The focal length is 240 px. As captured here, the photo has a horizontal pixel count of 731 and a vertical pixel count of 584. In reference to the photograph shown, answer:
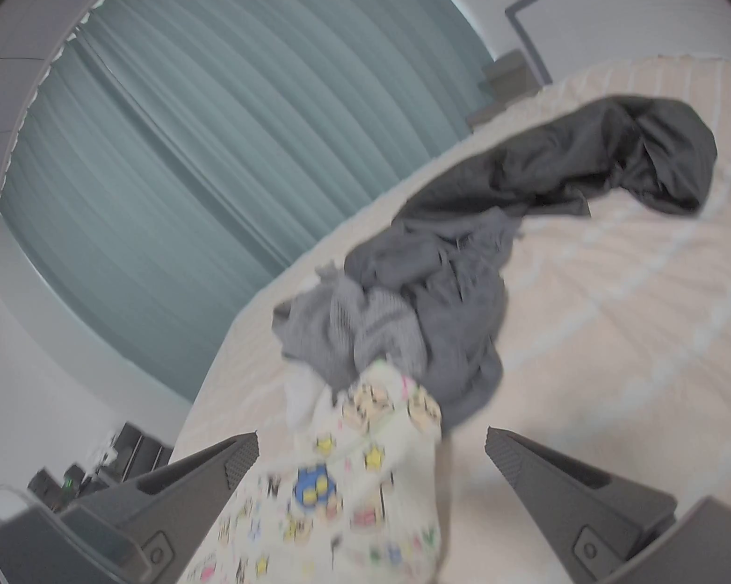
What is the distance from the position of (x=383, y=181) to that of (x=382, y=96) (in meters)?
0.44

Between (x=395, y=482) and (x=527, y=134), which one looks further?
(x=527, y=134)

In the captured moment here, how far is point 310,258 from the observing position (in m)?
0.96

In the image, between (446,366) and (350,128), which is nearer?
(446,366)

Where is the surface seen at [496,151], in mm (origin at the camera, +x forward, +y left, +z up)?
(244, -152, 167)

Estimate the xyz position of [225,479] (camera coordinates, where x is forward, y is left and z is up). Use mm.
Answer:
(59, 47, -61)

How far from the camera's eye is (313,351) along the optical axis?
0.21m

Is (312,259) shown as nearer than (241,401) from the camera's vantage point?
No

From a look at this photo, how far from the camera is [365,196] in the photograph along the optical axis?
1245mm

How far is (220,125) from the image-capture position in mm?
968

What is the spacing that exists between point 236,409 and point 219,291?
3.836ft

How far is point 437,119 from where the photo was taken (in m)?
1.11

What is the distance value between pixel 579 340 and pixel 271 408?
15.77 inches

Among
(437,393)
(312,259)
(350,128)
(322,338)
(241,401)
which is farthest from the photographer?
(350,128)

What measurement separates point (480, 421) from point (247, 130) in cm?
140.3

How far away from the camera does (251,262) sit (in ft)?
4.29

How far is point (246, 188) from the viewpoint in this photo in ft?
3.71

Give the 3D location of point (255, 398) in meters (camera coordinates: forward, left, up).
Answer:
(0.400, 0.206, -0.196)

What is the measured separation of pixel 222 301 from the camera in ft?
4.57

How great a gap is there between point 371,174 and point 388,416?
4.078 feet

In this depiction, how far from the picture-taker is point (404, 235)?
24.2 centimetres

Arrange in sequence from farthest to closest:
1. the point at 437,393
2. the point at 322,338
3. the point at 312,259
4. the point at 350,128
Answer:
the point at 350,128
the point at 312,259
the point at 322,338
the point at 437,393

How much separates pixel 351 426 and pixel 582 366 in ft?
0.62
